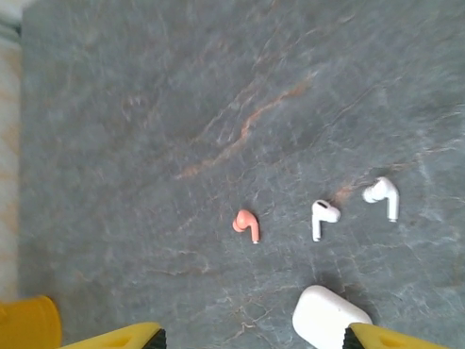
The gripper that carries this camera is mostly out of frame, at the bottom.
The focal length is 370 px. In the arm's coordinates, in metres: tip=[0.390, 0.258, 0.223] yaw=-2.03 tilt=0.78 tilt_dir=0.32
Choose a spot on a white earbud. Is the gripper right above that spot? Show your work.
White earbud: at (323, 212)
Going straight down, the gripper lands at: (418, 267)
Offset right in the picture ~ -0.066 m
Offset up in the picture ~ 0.040 m
Picture right, in the arm's axes = (cos(yaw), sin(yaw)) = (cos(-2.03), sin(-2.03)) = (-0.443, -0.896)
Picture up, in the arm's axes = (-sin(yaw), cos(yaw)) = (0.896, -0.443)
Move = offset right * picture right + offset up * picture up = -0.066 * (-0.443, -0.896) + 0.040 * (0.896, -0.443) = (0.065, 0.041) m
Goal = tip + move = (0.390, 0.258) + (0.065, 0.041) = (0.455, 0.299) m
Length of the move = sqrt(0.065**2 + 0.041**2) = 0.077 m
Lined up (within 0.02 m)? 0.077 >= 0.02, so no
